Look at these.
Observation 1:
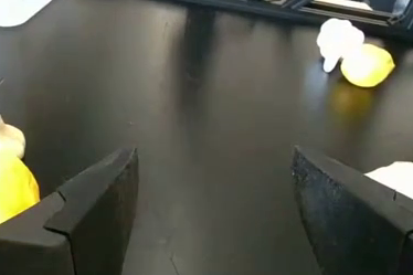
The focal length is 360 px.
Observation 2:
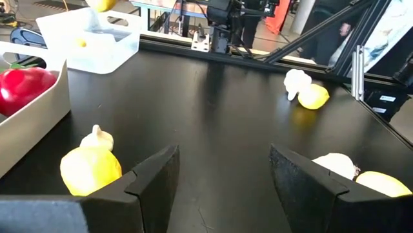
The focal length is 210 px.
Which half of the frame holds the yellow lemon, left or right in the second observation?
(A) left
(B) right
B

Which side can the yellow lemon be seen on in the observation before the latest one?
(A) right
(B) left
A

